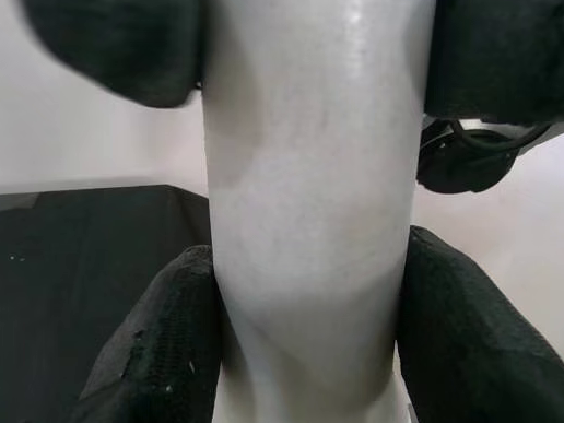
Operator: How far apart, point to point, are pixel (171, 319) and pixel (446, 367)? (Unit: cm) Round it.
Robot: 4 cm
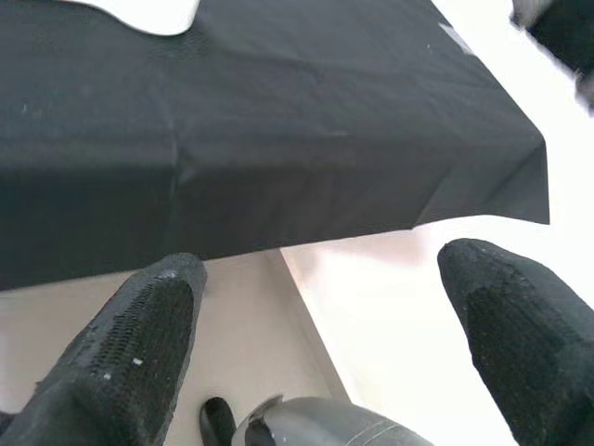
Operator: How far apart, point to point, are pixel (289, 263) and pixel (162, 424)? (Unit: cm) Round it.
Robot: 94 cm
